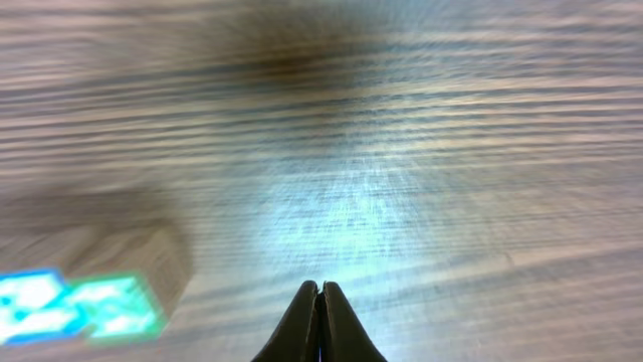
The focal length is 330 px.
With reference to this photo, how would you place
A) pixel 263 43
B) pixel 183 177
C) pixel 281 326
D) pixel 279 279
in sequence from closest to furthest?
pixel 281 326
pixel 263 43
pixel 183 177
pixel 279 279

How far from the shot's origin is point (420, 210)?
13.5cm

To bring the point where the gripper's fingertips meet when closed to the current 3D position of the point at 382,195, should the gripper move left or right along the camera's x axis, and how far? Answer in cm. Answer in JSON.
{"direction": "right", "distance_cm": 2.6}

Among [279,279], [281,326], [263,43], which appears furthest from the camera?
[279,279]

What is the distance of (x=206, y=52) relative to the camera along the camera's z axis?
0.108 m

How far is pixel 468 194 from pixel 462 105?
0.037m

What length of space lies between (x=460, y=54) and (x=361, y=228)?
2.98 inches

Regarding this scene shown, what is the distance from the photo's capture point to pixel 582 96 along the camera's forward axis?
0.374 ft

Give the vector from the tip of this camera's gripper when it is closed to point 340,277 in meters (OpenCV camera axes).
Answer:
(0.010, 0.010, 0.056)

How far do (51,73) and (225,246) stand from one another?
0.090 meters

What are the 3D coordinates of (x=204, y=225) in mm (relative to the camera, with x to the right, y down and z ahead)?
(-49, 20, 139)

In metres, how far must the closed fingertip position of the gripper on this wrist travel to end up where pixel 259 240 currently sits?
0.054

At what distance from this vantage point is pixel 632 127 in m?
0.119

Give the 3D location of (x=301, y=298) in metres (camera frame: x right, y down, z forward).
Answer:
(-0.004, 0.029, 0.081)

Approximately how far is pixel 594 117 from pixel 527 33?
42mm

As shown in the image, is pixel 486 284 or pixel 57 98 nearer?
pixel 57 98

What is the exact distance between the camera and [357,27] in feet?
0.344

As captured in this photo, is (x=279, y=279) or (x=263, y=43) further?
(x=279, y=279)

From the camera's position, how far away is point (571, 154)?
0.124m

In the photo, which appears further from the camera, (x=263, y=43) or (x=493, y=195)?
(x=493, y=195)

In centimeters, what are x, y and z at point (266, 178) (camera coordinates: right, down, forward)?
(-2.0, 0.0, 12.9)

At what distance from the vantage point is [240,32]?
0.347 feet

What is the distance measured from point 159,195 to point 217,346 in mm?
93

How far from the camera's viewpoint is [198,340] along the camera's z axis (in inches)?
6.73

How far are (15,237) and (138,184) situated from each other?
2.55 inches

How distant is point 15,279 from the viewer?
0.373 ft

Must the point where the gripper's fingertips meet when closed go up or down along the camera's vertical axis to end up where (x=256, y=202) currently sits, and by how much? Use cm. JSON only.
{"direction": "up", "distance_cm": 2.5}
